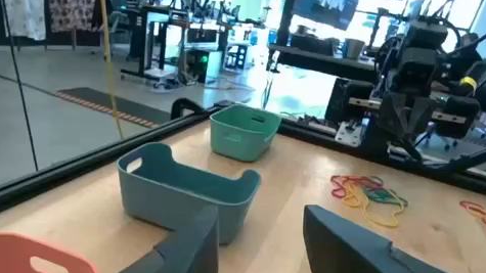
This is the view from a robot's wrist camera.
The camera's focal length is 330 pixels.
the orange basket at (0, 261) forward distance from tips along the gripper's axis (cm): 10
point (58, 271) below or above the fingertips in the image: below
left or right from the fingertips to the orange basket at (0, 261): left
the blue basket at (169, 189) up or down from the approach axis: down
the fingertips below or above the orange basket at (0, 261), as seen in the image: above
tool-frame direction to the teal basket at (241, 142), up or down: down
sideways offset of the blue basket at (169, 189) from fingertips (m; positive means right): -0.07
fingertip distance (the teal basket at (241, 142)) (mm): 449
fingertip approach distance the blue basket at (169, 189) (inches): 8
